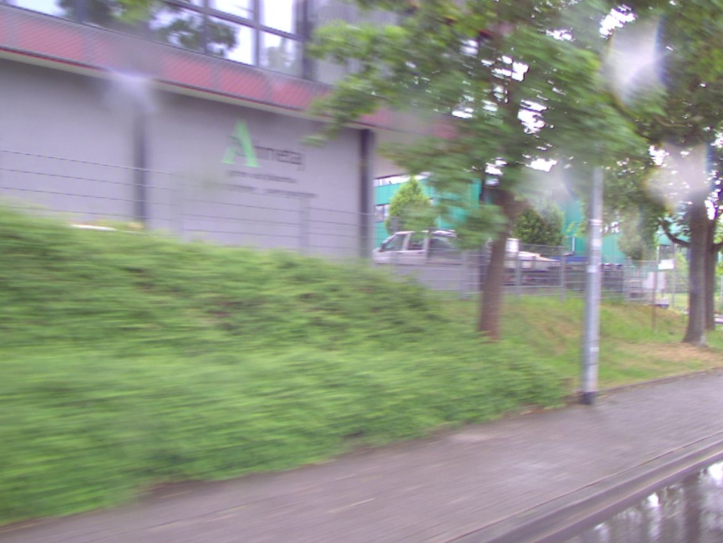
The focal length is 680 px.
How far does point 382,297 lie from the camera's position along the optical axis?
391 inches

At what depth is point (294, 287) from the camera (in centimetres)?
887

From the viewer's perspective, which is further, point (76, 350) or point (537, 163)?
point (537, 163)

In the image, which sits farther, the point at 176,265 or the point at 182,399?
the point at 176,265

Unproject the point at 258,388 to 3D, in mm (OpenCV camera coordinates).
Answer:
(-887, 955, 5742)

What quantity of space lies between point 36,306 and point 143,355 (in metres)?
1.01

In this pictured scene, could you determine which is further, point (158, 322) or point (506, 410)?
point (506, 410)

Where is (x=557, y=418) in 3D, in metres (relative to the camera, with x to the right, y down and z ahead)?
(2.21, 1.61, 8.00)

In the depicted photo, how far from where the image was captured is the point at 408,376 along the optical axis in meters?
6.78

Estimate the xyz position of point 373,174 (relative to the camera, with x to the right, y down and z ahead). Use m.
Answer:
(0.24, -2.20, 16.51)

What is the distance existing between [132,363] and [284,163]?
1011cm

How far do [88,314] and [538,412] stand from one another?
525 cm

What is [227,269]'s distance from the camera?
7.89 meters

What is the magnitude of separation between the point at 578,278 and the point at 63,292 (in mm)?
20429

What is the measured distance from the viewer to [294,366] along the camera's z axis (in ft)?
20.8

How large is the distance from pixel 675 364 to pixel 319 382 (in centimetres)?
931

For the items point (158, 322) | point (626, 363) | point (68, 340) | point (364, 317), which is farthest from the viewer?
point (626, 363)

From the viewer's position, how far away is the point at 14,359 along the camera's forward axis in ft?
15.8

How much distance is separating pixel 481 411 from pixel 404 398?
1.31m

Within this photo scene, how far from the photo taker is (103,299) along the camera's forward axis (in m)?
6.12

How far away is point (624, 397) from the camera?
32.0ft

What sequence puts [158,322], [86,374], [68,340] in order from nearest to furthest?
[86,374] → [68,340] → [158,322]

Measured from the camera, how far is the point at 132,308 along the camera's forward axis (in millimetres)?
6233
